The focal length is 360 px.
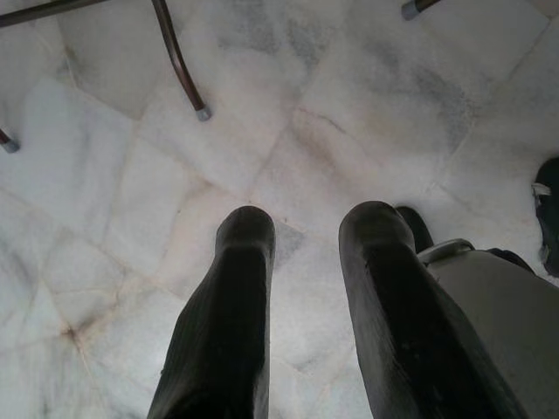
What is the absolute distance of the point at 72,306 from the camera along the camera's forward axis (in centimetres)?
75.7

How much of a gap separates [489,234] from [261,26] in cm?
51.9

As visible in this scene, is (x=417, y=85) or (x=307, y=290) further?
(x=307, y=290)

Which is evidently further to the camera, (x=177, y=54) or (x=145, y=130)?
(x=145, y=130)

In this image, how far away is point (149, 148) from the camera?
0.678 meters

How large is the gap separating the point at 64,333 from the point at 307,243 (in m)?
0.577

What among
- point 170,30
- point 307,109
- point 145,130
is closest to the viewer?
point 170,30

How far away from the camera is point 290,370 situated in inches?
26.29

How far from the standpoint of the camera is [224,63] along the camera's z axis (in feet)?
2.066

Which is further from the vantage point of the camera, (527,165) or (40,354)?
(40,354)

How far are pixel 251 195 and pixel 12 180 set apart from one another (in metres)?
0.537

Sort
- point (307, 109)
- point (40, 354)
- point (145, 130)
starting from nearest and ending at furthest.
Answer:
point (307, 109)
point (145, 130)
point (40, 354)

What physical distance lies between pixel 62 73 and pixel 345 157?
1.924ft

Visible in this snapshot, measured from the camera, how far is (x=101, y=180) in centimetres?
70.9

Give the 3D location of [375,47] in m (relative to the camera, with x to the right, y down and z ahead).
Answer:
(0.152, -0.265, 0.579)

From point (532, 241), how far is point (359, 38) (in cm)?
43.2

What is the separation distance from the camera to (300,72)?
0.606 m

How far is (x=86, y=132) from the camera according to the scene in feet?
2.312

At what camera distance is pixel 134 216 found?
0.702 m

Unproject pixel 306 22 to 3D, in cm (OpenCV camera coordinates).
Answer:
(4.0, -31.6, 59.6)

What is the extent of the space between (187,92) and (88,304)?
1.627 feet

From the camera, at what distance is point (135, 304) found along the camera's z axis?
2.370ft

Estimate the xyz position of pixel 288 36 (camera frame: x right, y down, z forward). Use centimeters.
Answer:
(1.1, -29.5, 60.4)
